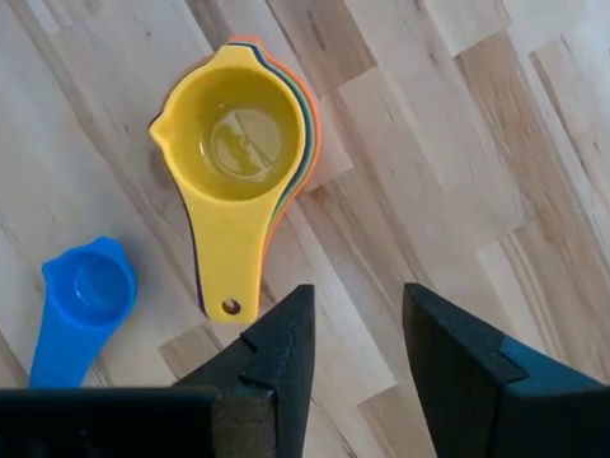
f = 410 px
[request] What is the fingertip distance to the yellow measuring cup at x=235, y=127? (in m) Format: JSON
[reply] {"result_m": 0.164}
